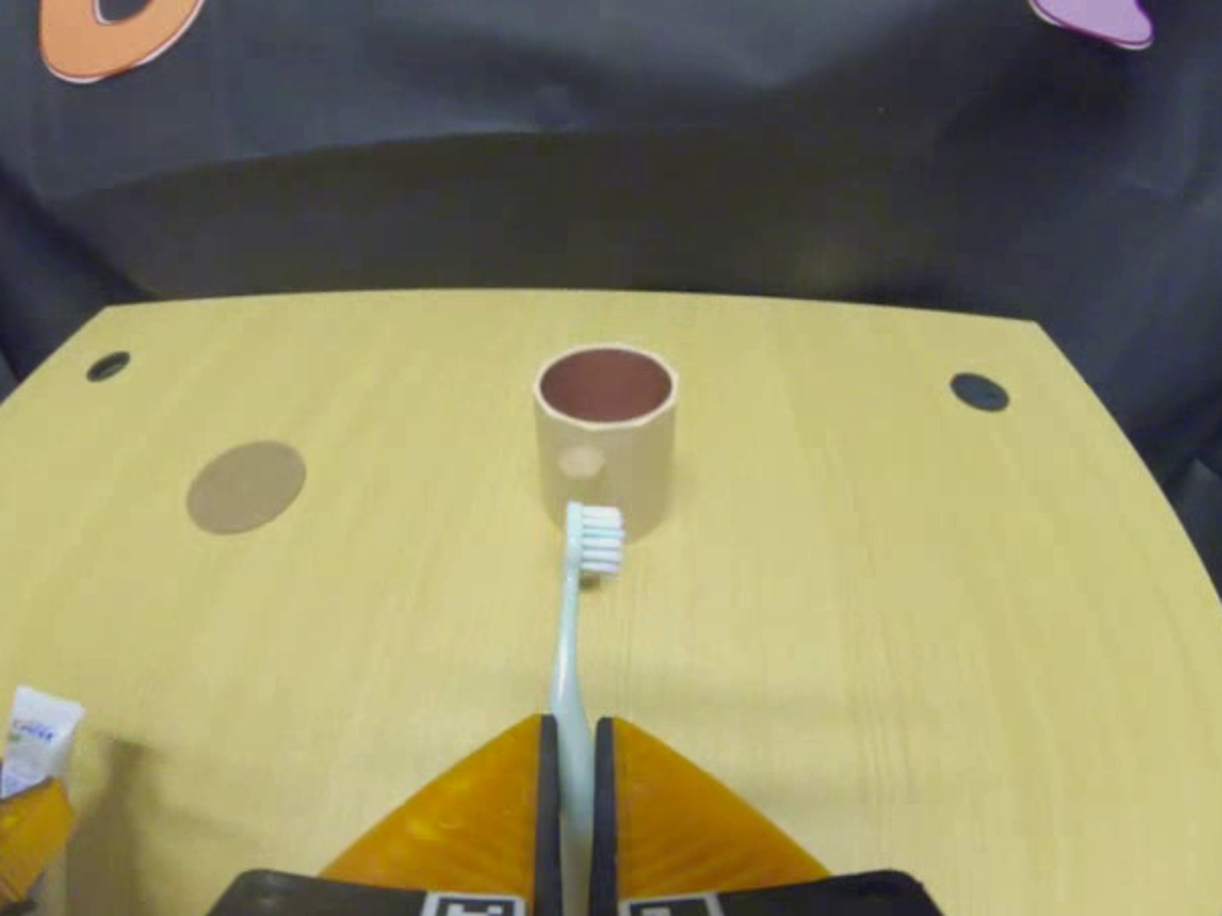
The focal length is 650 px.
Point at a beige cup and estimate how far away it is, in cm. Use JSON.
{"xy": [608, 384], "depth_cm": 37.1}
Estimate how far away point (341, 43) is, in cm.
45.1
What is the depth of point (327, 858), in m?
0.222
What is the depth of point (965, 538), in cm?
34.7
